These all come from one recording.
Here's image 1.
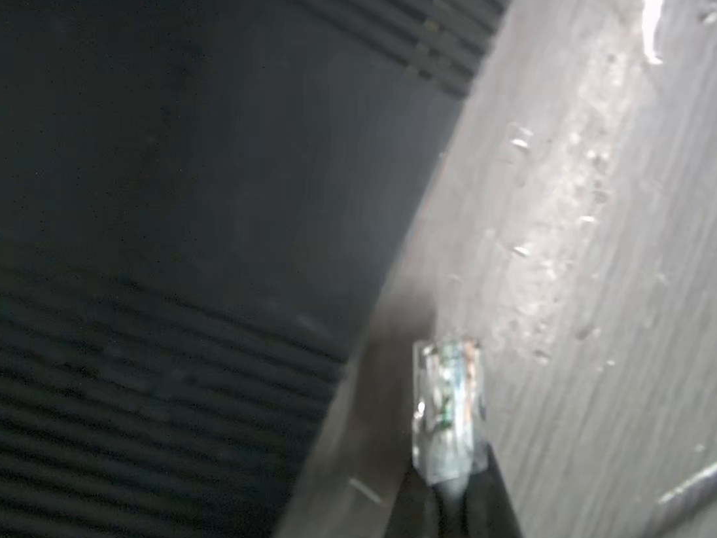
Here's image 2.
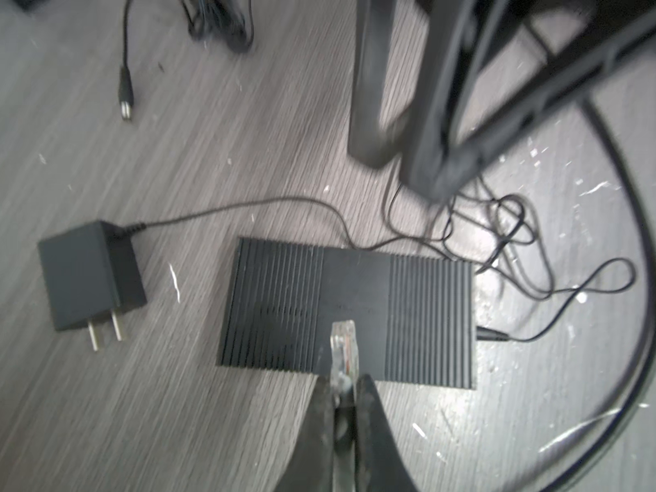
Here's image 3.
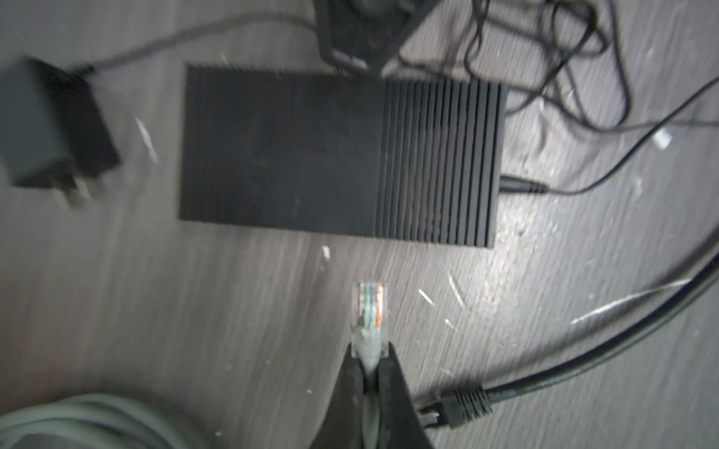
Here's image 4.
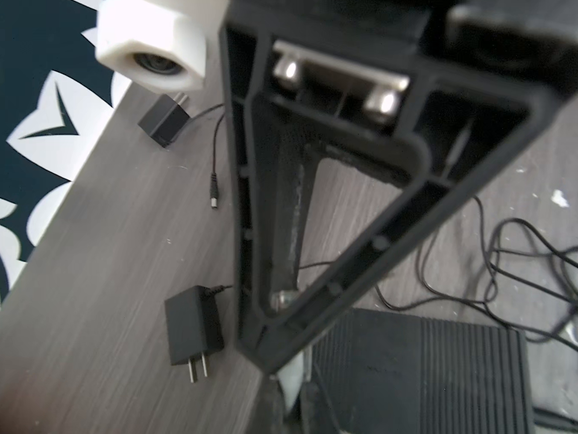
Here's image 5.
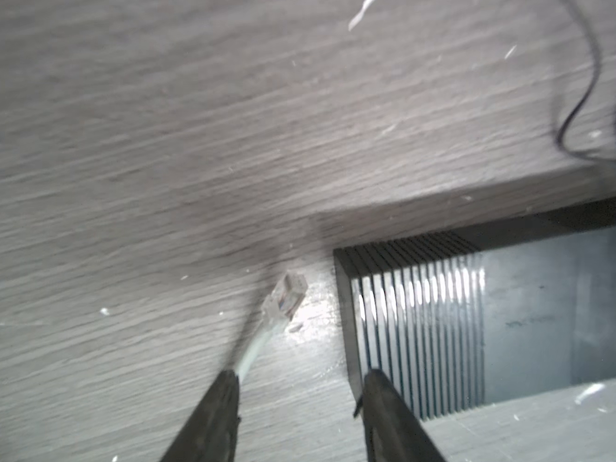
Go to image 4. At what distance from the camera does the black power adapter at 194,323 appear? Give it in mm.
About 226 millimetres.
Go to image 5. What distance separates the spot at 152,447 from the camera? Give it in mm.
About 154 millimetres.
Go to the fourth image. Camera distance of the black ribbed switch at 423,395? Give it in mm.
About 159 millimetres.
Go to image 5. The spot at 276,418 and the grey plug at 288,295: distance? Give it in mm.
About 67 millimetres.
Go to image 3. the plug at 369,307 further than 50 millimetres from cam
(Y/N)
Y.
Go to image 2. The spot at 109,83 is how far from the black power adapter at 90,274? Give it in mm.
About 140 millimetres.
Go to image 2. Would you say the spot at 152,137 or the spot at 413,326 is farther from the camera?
The spot at 152,137.
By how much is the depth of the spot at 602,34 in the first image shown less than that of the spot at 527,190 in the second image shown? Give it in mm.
117 millimetres.
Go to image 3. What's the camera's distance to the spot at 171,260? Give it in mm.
About 143 millimetres.
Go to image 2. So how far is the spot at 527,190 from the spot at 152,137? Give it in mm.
About 275 millimetres.
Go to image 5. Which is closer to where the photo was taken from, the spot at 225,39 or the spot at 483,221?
The spot at 225,39.
